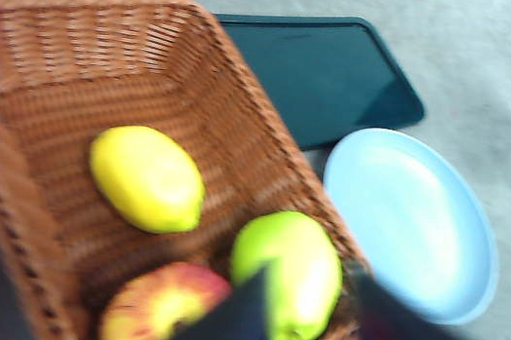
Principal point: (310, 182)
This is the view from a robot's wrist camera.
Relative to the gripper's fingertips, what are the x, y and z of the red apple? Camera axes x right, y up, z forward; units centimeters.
(-7.4, -3.5, 8.3)

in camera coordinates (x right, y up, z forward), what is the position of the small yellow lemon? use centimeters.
(-9.7, 0.2, 26.5)

